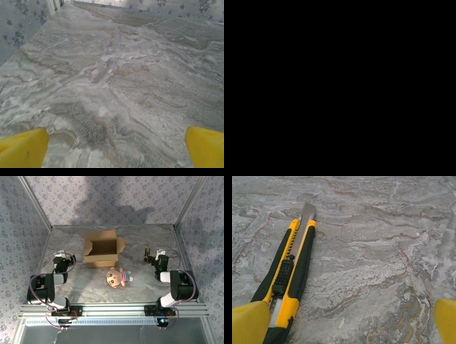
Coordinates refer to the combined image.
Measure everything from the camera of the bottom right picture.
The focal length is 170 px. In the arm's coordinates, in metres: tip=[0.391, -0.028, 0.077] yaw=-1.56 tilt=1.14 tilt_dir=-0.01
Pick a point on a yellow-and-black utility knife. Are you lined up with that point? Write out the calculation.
Yellow-and-black utility knife: pixel (292, 271)
Spot straight below the gripper: (350, 333)
Error right in the picture ≈ -0.054 m
Error up in the picture ≈ 0.050 m
Picture right, in the arm's axes = (cos(yaw), sin(yaw)) = (cos(-1.56), sin(-1.56)) = (0.011, -1.000)
Picture up, in the arm's axes = (-sin(yaw), cos(yaw)) = (1.000, 0.011)
Move = error right × picture right + error up × picture up = -0.054 × (0.011, -1.000) + 0.050 × (1.000, 0.011) = (0.049, 0.055) m
Target = tip + move = (0.391, -0.028) + (0.049, 0.055) = (0.440, 0.027) m
Length of the move = √(0.049² + 0.055²) = 0.074 m
Lined up (within 0.02 m)? 0.074 ≥ 0.02, so no
